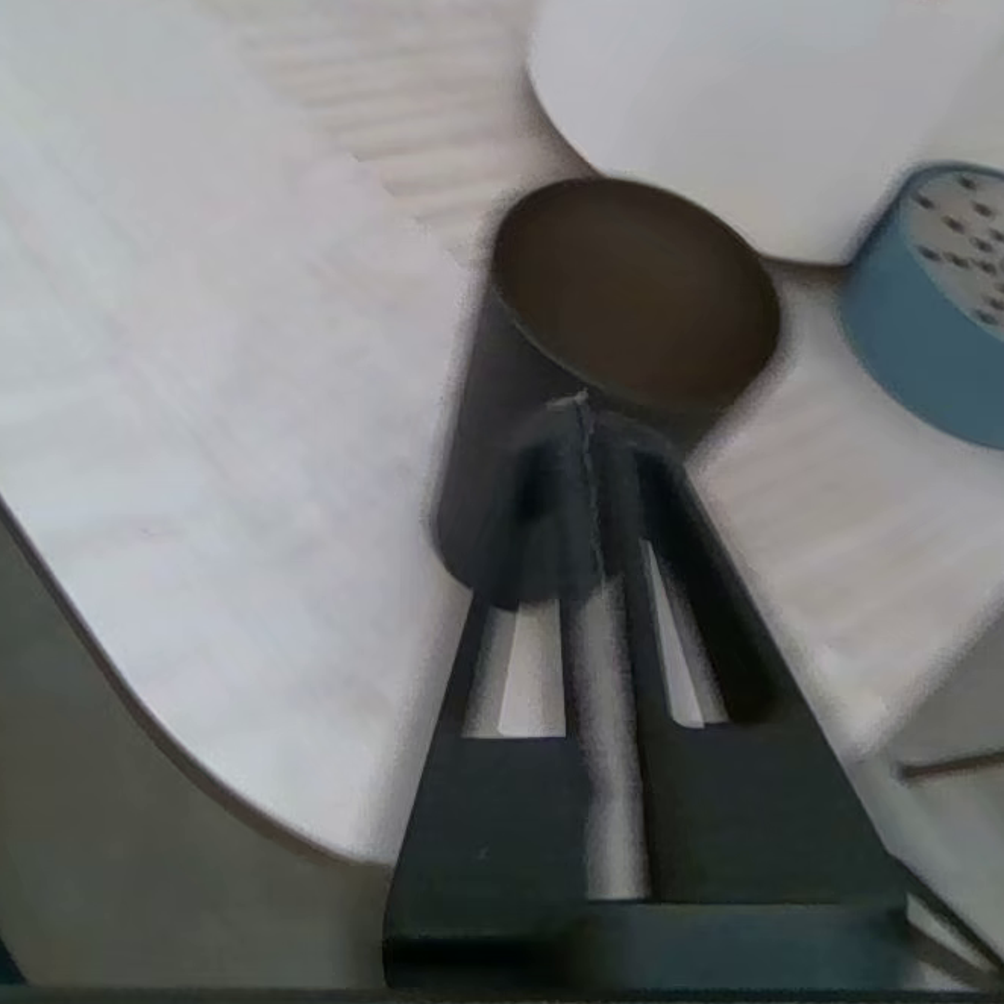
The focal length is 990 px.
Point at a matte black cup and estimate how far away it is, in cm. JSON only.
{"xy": [630, 308], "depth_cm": 28.3}
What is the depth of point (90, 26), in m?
0.46
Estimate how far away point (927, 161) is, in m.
0.42
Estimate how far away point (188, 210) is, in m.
0.40
